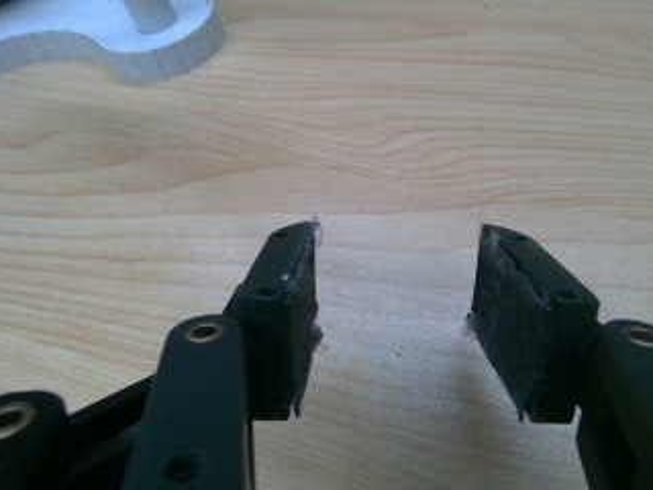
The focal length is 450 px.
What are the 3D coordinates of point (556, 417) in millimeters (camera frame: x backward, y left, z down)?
(-74, -40, 30)

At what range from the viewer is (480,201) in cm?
14.6

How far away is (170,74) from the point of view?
0.700 feet

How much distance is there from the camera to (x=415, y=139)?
6.57 inches

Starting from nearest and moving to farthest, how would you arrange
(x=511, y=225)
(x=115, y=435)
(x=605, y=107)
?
(x=115, y=435)
(x=511, y=225)
(x=605, y=107)

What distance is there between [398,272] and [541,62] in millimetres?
119

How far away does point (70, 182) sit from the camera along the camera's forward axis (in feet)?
0.606

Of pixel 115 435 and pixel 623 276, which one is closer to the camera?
pixel 115 435

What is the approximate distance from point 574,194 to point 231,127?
0.440ft

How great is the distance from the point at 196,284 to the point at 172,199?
41 millimetres

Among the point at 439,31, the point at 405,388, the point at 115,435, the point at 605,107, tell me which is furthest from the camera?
the point at 439,31

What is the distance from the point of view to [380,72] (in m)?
0.192

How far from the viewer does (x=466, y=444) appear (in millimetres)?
107

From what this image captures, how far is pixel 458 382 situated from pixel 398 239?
1.92 inches

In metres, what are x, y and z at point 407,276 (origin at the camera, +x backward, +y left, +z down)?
(-0.136, -0.025, 0.010)

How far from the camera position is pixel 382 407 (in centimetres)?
11.6

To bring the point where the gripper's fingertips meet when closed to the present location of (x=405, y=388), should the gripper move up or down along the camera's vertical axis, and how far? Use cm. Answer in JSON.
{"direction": "down", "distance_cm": 3.2}

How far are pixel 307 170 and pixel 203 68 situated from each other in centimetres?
9.0

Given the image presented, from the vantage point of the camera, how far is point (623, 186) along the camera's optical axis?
14.0 cm

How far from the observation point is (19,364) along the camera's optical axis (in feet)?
0.464

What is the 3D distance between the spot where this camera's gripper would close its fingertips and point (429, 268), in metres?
0.028

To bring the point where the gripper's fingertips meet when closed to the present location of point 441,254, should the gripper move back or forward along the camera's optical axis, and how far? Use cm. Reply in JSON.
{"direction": "forward", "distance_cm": 2.6}

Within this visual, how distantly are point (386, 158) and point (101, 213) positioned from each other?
109 millimetres

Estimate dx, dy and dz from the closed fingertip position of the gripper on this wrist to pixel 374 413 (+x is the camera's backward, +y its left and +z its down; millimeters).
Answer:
(-4, 5, 38)

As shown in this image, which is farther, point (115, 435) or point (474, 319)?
point (474, 319)

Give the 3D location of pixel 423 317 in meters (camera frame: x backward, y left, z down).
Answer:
(-0.127, -0.028, 0.021)
